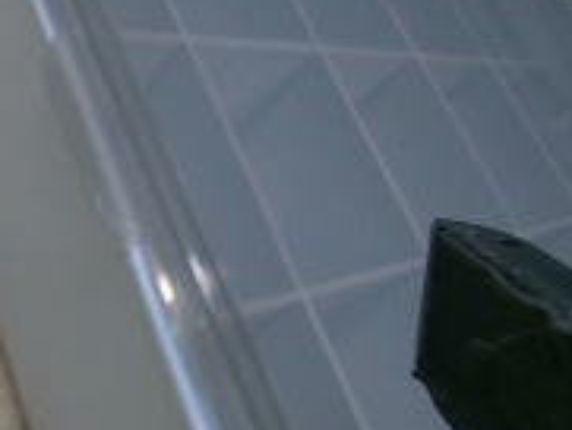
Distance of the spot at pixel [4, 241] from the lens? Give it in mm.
Roughly 160 mm
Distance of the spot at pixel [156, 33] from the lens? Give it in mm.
Roughly 197 mm
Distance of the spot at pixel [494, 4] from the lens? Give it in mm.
Roughly 340 mm
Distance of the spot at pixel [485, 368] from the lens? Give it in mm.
Roughly 92 mm
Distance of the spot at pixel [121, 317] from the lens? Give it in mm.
Roughly 125 mm
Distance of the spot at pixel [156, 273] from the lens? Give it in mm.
Roughly 119 mm
